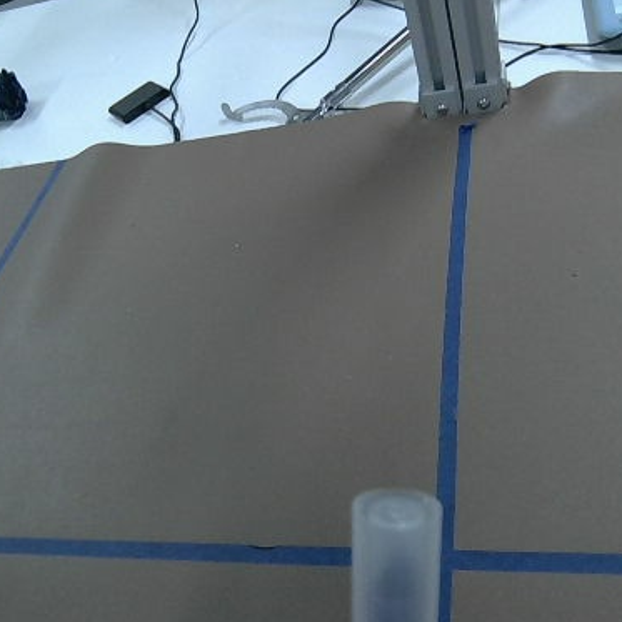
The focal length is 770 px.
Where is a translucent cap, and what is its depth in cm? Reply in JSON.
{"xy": [394, 522], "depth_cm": 15.0}
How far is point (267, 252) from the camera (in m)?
0.587
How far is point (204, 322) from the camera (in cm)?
54.1
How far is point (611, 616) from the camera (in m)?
0.331
